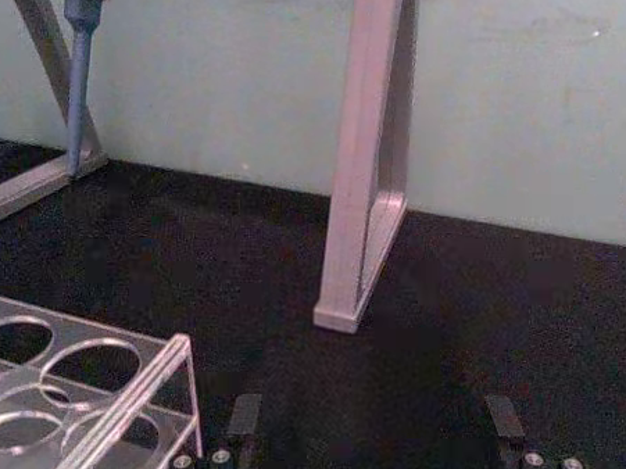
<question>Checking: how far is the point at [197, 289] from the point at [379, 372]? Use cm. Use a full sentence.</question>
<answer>The distance from the point at [197, 289] to the point at [379, 372] is 12.8 centimetres.</answer>
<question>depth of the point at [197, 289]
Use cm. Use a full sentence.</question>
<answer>The point at [197, 289] is at a depth of 34.6 centimetres.</answer>
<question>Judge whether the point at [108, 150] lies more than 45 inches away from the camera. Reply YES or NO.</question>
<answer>NO.</answer>
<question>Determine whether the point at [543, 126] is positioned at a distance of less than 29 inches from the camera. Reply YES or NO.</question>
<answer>YES.</answer>
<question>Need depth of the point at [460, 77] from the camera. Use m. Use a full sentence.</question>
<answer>The point at [460, 77] appears at a camera distance of 0.400 metres.</answer>
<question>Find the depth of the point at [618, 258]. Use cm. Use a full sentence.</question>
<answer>The camera sees the point at [618, 258] at a depth of 39.6 centimetres.</answer>
